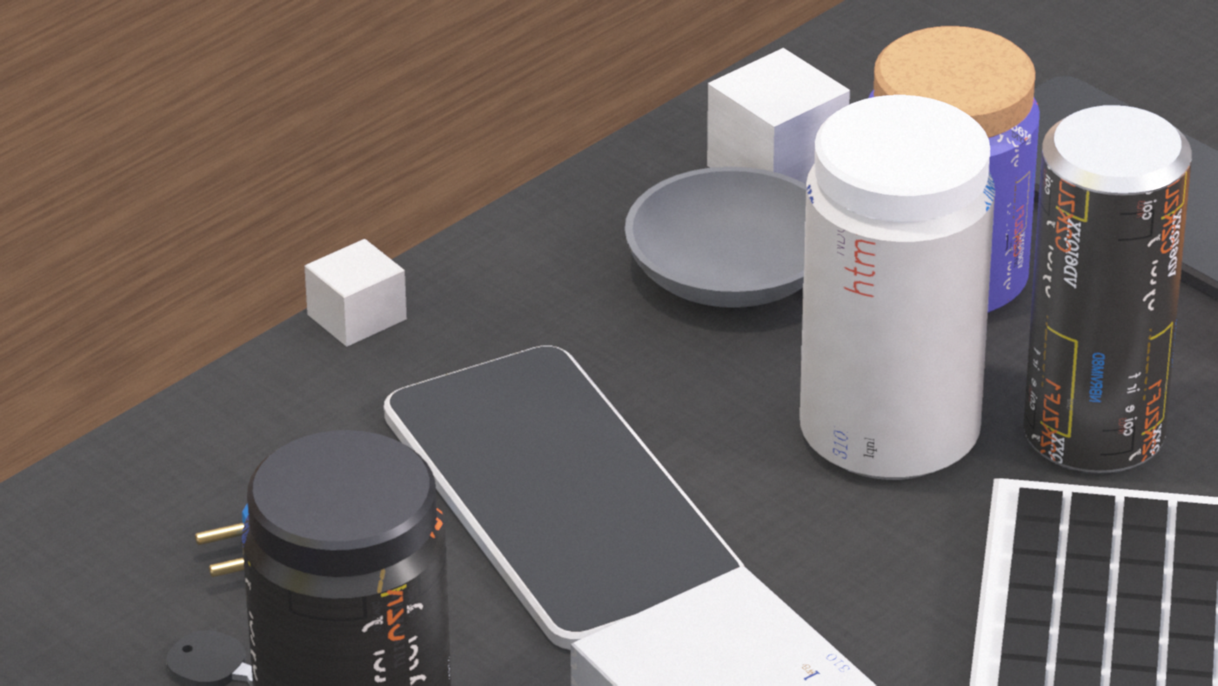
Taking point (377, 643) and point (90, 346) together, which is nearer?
point (377, 643)

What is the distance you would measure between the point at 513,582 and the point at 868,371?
150 mm

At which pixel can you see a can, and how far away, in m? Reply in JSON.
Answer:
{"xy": [1106, 288], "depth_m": 1.521}

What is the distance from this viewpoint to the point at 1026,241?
5.402ft

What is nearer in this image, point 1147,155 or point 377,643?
point 377,643

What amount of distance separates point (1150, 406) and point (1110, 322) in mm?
47

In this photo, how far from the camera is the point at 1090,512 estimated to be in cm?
153.3

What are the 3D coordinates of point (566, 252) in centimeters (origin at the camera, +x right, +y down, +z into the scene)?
(-1.7, -3.6, 169.1)

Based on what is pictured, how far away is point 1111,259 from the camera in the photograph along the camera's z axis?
1514 millimetres

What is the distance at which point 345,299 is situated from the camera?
1.63 metres

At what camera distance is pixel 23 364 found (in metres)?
3.00

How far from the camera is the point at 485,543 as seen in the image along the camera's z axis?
153.7 cm

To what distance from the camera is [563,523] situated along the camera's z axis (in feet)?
5.06

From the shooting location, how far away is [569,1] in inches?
132.86

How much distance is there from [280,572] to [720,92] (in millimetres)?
406

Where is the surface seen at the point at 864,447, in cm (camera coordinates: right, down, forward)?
(9.4, 3.8, 156.1)

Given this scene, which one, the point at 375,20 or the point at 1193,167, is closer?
the point at 1193,167

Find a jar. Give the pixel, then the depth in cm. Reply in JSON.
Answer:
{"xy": [345, 565], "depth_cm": 136.6}

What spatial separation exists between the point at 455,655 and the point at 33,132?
179.5 cm
